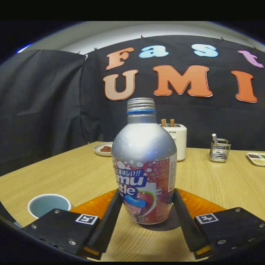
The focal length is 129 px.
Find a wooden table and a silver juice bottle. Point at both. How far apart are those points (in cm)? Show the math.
Wooden table: at (242, 189), depth ≈ 28.9 cm
Silver juice bottle: at (144, 165), depth ≈ 10.4 cm
Gap in the image plane ≈ 33.1 cm
Depth gap = 28.9 − 10.4 = 18.5 cm
Distance = √(gap in the image plane² + depth gap²) = √(33.1² + 18.5²) = 37.9 cm
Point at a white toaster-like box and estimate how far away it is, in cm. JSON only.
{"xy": [178, 139], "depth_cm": 49.6}
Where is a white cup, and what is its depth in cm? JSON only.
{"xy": [49, 204], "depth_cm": 15.4}
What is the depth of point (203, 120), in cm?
69.1
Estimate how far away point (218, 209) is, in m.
0.088
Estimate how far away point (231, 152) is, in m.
0.611
